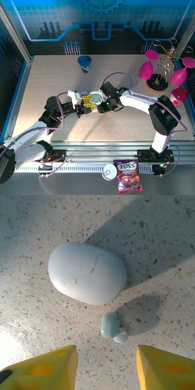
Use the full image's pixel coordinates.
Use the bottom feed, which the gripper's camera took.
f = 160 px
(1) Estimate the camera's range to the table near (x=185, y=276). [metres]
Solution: 0.111 metres
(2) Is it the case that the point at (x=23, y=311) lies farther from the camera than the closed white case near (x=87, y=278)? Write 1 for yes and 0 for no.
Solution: 1
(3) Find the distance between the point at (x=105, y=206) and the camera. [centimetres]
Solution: 12.4 centimetres
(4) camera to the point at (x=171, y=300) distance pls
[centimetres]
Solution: 11.7 centimetres
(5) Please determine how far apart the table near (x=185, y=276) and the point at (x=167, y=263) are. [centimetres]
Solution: 1.5 centimetres
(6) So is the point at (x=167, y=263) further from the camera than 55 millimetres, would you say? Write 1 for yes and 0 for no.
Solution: 1
